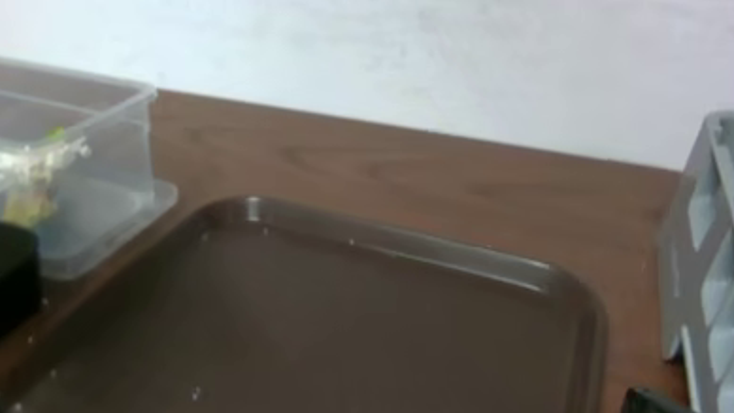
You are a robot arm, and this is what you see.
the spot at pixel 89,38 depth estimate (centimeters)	75.3
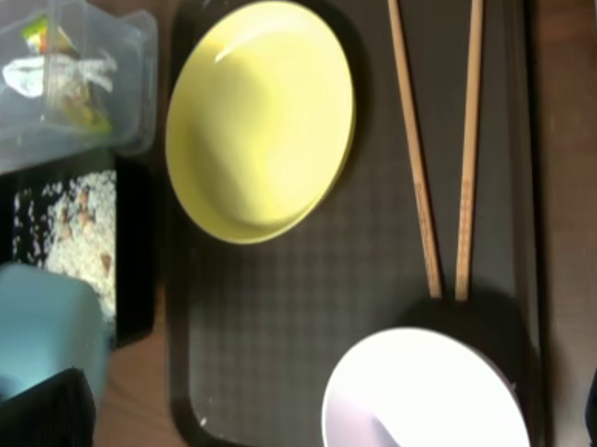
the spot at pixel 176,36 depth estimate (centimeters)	46.2
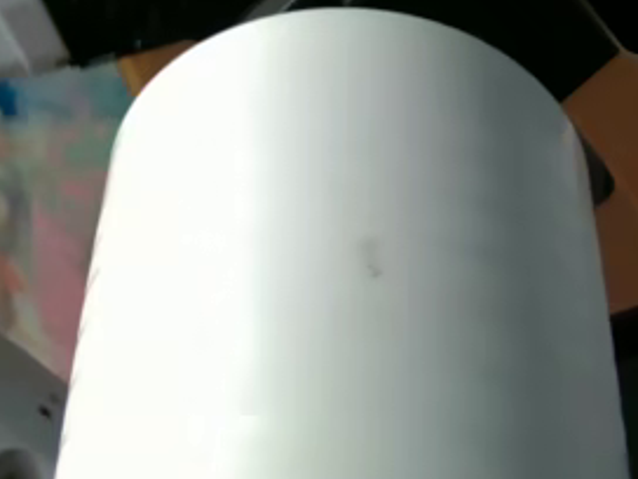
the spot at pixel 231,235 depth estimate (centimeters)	8.1
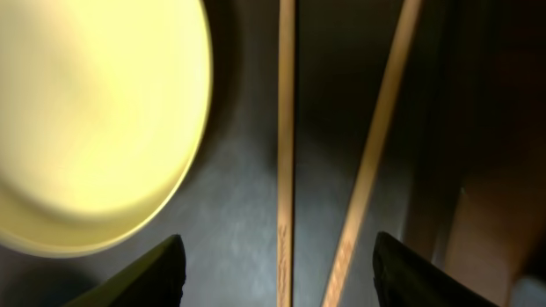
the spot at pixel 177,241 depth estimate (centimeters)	9.3
